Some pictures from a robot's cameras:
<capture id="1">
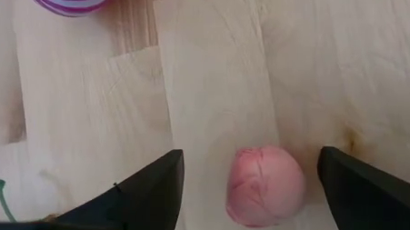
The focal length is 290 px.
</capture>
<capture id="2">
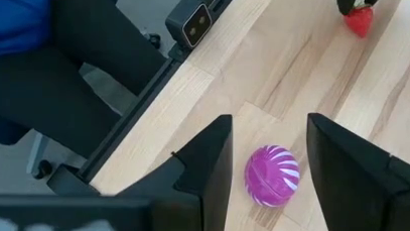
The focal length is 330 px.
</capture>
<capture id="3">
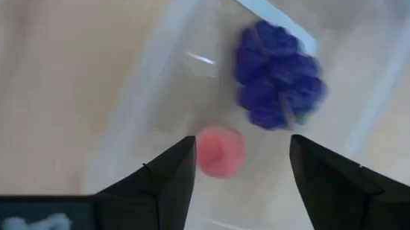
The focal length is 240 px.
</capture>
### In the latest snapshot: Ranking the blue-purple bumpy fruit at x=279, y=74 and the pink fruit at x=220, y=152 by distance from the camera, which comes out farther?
the pink fruit

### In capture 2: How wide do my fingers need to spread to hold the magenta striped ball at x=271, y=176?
51 millimetres

